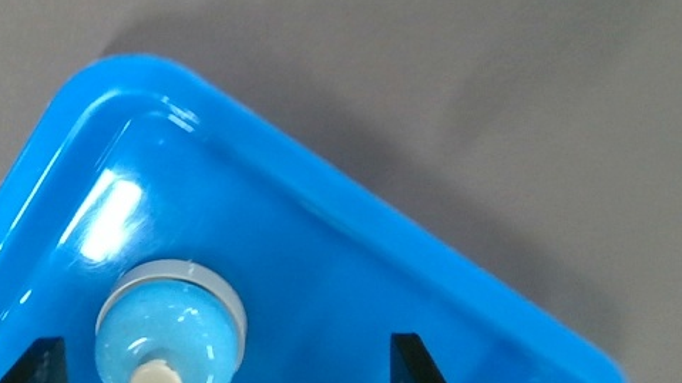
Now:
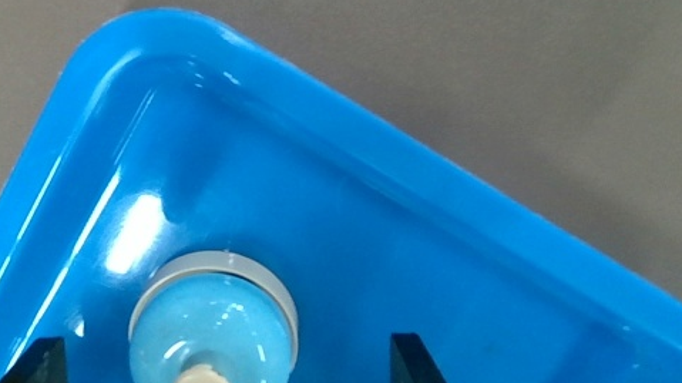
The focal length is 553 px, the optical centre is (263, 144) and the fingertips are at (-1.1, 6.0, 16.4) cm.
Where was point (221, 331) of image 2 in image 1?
[176, 332]
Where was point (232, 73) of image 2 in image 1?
[198, 115]
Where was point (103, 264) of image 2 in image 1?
[77, 264]
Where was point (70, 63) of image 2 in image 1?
[57, 96]
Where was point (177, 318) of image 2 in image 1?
[139, 318]
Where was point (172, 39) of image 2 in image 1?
[148, 82]
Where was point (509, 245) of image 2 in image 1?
[425, 274]
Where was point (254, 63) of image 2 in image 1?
[219, 108]
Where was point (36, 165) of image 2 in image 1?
[24, 180]
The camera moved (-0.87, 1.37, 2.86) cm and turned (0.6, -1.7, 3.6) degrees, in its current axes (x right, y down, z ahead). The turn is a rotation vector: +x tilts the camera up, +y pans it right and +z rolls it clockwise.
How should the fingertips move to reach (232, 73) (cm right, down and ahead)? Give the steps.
Match in image 1: (198, 115)
Lens distortion: small
Corrected for the turn = (198, 115) rotated by (-0.6, 1.7, -3.6) degrees = (213, 124)
Shift in y = 124 - 73 = 51 px
Pixels from centre = 124 - 144 = -20 px
Depth = (focal length * move down - pixels from centre * move ahead) / shift = (553 * 1.37 - (-20) * 2.86) / 51 = (757.61 - (-57.2)) / 51 = 814.81 / 51 = 16.0 cm
Right of the camera = (x - centre x) * depth / focal length = (232 - 263) * 16.0 / 553 = -0.9 cm
Down from the camera = (y - centre y) * depth / focal length = (73 - 144) * 16.0 / 553 = -2.1 cm
Offset = (right, down, depth) - fingertips = (-0.9, -2.1, 16.0) - (-1.1, 6.0, 16.4) = (0.2, -8.1, -0.4) cm
Between the fingers? no
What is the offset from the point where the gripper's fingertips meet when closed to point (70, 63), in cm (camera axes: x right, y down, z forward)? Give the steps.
Match in image 1: (57, 96)
Lens distortion: small
Corrected for the turn = (57, 96) rotated by (-0.6, 1.7, -3.6) degrees = (73, 115)
Shift in y = 115 - 63 = 52 px
Pixels from centre = 115 - 144 = -29 px
Depth = (focal length * move down - pixels from centre * move ahead) / shift = (553 * 1.37 - (-29) * 2.86) / 52 = (757.61 - (-82.94)) / 52 = 840.55 / 52 = 16.2 cm
Right of the camera = (x - centre x) * depth / focal length = (70 - 263) * 16.2 / 553 = -5.7 cm
Down from the camera = (y - centre y) * depth / focal length = (63 - 144) * 16.2 / 553 = -2.4 cm
Offset = (right, down, depth) - fingertips = (-5.7, -2.4, 16.2) - (-1.1, 6.0, 16.4) = (-4.6, -8.4, -0.2) cm
Between the fingers? no
